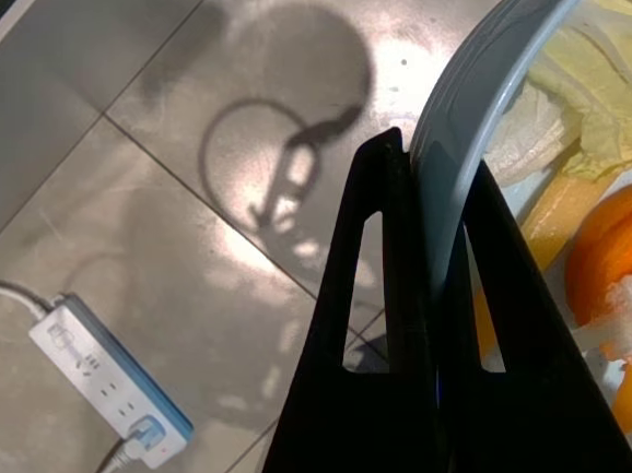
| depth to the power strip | 769 mm |
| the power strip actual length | 209 mm |
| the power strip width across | 65 mm |
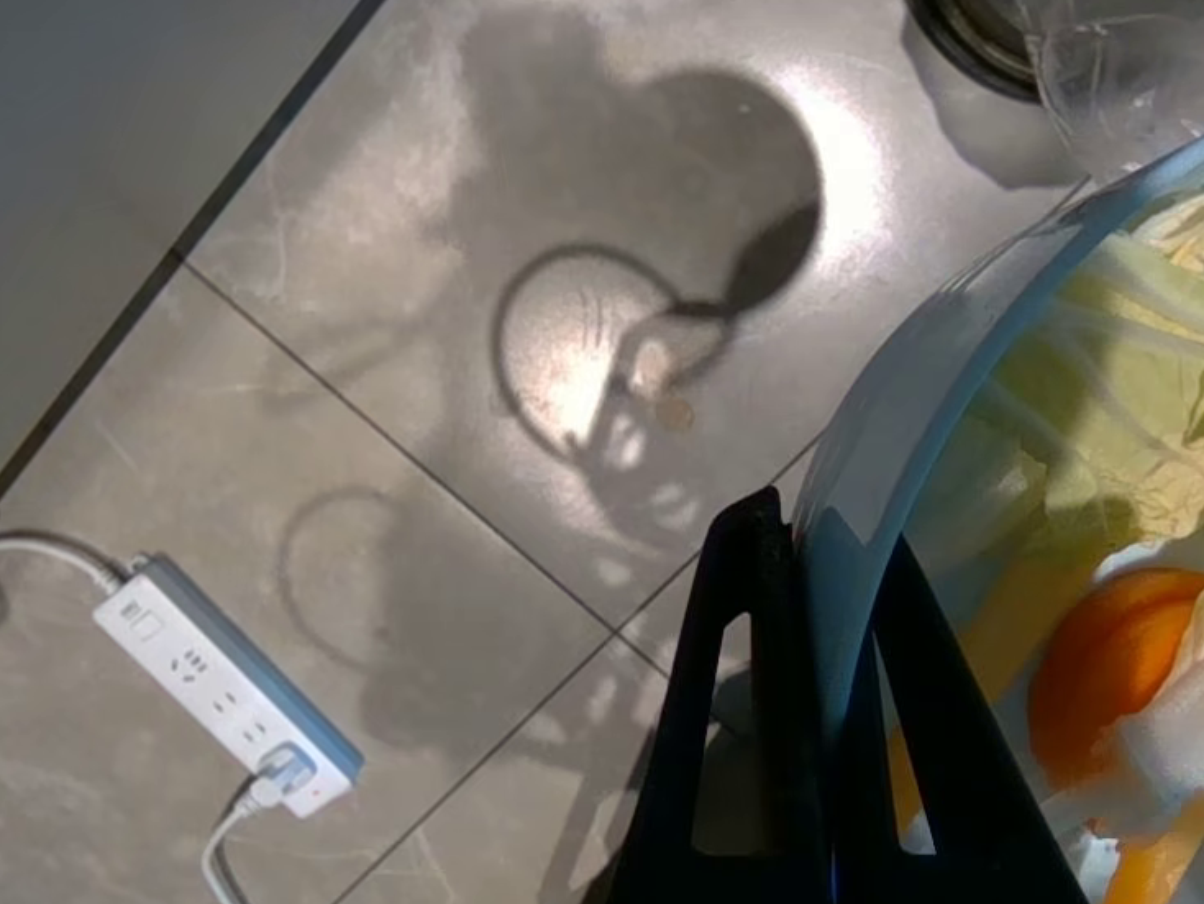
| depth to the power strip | 733 mm |
